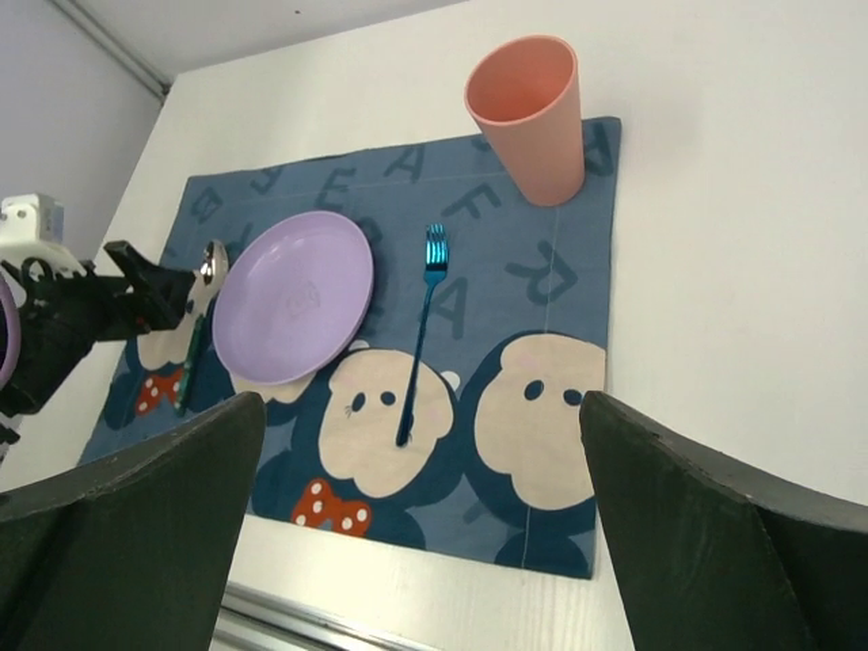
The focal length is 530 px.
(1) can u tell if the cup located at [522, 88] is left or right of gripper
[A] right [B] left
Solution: A
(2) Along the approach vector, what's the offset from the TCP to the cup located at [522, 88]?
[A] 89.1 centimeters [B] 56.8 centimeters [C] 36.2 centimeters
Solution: C
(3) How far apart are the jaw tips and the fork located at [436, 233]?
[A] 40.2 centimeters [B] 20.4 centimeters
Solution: A
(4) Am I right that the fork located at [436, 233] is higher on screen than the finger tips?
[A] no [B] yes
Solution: B
